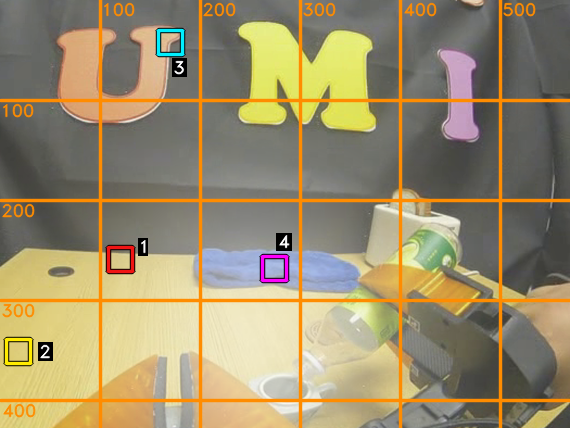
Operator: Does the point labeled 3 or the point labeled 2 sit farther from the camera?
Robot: Of the point labeled 3 and the point labeled 2, the camera is farther from the point labeled 3.
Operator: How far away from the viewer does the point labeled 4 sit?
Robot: The point labeled 4 sits 653 millimetres from the camera.
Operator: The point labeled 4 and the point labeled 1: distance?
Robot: The Euclidean distance from the point labeled 4 to the point labeled 1 measures 331 millimetres.
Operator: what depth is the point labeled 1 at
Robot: The camera is separated from the point labeled 1 by 679 millimetres.
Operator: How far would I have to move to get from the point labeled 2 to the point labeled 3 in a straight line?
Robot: The direct distance between the point labeled 2 and the point labeled 3 works out to 785 millimetres.
